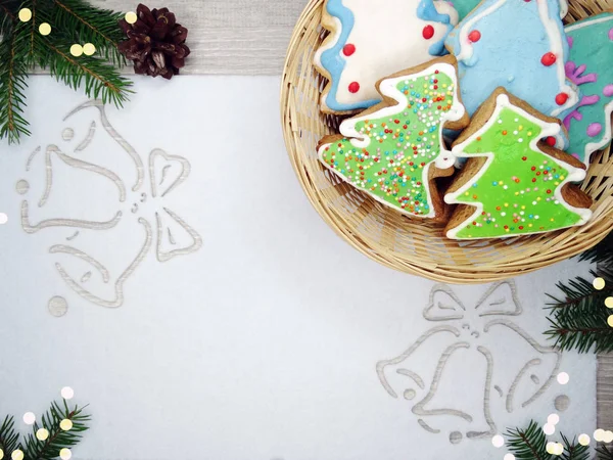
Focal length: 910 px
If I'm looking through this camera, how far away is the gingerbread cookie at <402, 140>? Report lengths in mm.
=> 526
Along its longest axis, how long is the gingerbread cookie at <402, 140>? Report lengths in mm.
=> 92
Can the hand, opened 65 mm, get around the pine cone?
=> yes
